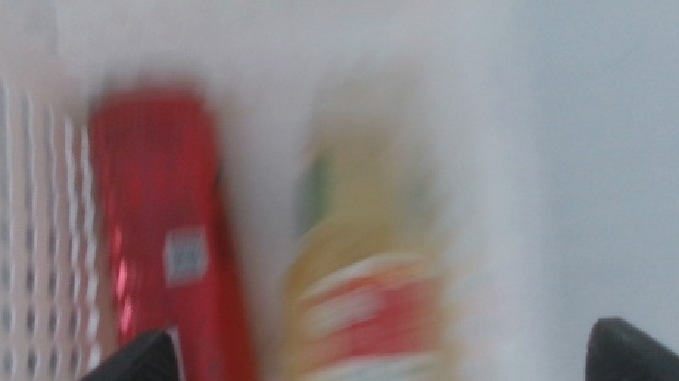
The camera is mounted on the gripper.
### depth check: pixel (651, 330) vs the red can @ (176, 286), which is farther
pixel (651, 330)

### How far does the yellow tea bottle @ (367, 337) lie from the point of view of this shot in m? Number only.
0.244

### What is the distance between the camera and pixel (632, 227) in m? Number only.
0.337

### Find the distance between pixel (246, 36) and the camera. Measure in m. Number only.
0.337

### Find the depth of pixel (71, 256). Measure in m. Number only.
0.311

### Tell me which of pixel (436, 116) and pixel (329, 219) is more distant from the lens.
pixel (436, 116)

### Depth to pixel (262, 336), please. Measure in m. Number only.
0.307

### How distant is the red can @ (176, 286) from the yellow tea bottle @ (367, 337) in m? Number only.
0.086

